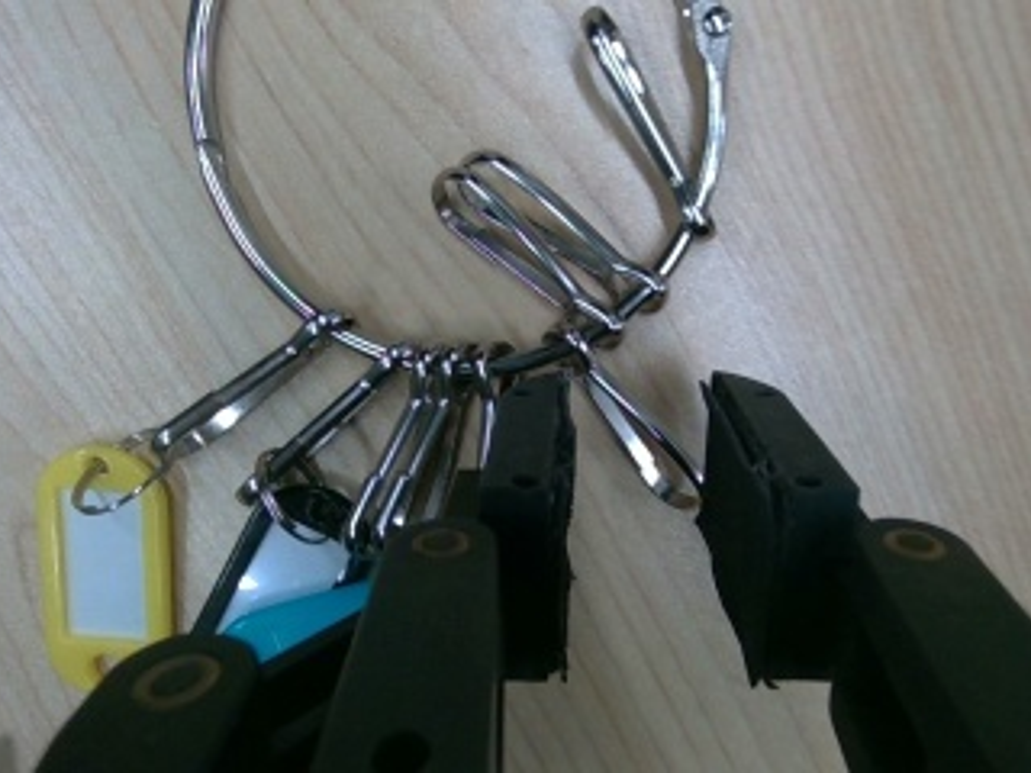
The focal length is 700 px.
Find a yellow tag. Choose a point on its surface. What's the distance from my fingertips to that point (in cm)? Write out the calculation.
Where the fingertips would meet: pixel (634, 427), depth ≈ 11.2 cm
Yellow tag: pixel (98, 565), depth ≈ 12.0 cm
Forward = object depth − fingertip depth = 12.0 − 11.2 = 0.8 cm
Right of the fingertips ≈ -9.2 cm
Down from the fingertips ≈ 2.5 cm
Straight-line distance = √(forward² + right² + down²) = √(0.8² + (-9.2)² + 2.5²) = 9.6 cm
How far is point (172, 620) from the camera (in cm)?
12.5
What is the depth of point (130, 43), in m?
0.11
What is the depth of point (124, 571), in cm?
12.1
